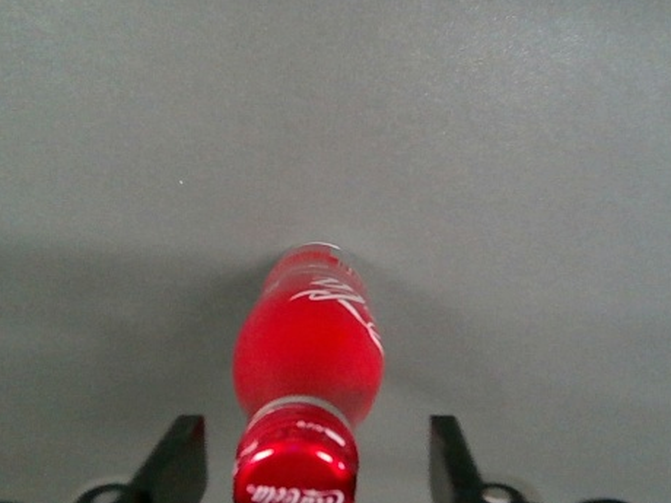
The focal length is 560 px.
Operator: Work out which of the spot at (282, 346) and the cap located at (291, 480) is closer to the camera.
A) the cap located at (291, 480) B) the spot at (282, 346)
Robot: A)
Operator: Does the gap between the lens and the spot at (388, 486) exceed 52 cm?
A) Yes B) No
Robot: B)
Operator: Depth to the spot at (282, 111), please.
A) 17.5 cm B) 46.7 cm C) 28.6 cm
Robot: C)
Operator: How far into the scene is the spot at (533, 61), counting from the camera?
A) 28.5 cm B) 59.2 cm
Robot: A)
